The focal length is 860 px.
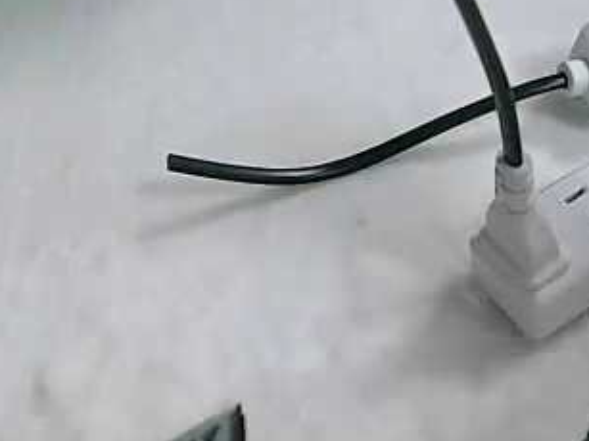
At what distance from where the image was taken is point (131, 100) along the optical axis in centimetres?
30.1

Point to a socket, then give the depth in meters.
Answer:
[584, 240], 0.219 meters

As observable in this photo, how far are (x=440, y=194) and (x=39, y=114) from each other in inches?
5.50

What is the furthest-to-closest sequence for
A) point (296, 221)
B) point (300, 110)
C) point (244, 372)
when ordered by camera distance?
point (300, 110) > point (296, 221) > point (244, 372)

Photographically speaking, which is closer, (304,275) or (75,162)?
(304,275)

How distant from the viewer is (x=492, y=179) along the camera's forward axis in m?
0.27

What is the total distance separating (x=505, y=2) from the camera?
1.020 ft

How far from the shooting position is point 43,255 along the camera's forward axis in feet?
0.87

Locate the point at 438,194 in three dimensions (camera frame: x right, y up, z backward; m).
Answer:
(0.044, 0.008, -0.264)

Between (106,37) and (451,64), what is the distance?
12.5 cm

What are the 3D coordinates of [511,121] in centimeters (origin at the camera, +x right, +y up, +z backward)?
(4.7, 2.1, -18.8)

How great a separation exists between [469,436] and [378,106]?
11.7 cm

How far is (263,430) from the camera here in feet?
0.73

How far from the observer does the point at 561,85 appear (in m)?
0.27

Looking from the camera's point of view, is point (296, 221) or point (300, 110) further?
point (300, 110)

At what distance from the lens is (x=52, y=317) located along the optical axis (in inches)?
9.87

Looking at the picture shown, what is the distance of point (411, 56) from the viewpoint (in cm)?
30.0

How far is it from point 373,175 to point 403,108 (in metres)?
0.03
